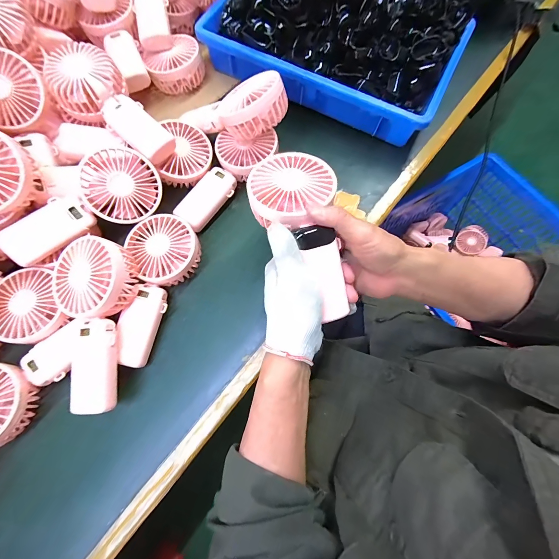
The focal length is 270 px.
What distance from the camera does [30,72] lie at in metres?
0.329

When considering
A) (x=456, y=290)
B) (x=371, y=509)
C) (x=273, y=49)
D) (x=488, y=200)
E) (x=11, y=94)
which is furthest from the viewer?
(x=488, y=200)

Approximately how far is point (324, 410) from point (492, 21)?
734 mm

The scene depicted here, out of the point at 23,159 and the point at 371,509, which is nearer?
the point at 371,509

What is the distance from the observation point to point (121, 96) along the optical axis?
343mm

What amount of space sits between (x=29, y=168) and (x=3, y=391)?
0.773ft

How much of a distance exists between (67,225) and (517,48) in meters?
0.807

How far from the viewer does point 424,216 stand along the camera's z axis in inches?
40.26

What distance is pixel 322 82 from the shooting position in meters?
0.375

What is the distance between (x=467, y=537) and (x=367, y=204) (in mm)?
347

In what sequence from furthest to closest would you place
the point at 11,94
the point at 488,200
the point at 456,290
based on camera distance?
1. the point at 488,200
2. the point at 11,94
3. the point at 456,290

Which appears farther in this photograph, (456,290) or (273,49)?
(273,49)

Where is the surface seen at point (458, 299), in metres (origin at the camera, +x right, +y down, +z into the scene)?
(0.186, 0.021, 0.284)

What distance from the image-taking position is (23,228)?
30.3cm

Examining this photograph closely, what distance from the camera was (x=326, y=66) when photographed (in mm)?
389

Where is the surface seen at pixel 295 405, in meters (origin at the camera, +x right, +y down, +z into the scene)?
(0.014, 0.112, 0.242)

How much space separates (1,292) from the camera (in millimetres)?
316

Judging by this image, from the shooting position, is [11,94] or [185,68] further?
[185,68]

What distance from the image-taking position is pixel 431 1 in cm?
37.8

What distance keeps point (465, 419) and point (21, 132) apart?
0.579m

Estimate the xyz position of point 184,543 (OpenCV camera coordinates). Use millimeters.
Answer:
(-298, 830, 855)

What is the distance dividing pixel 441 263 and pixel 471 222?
0.903 metres

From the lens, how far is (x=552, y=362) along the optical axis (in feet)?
0.671
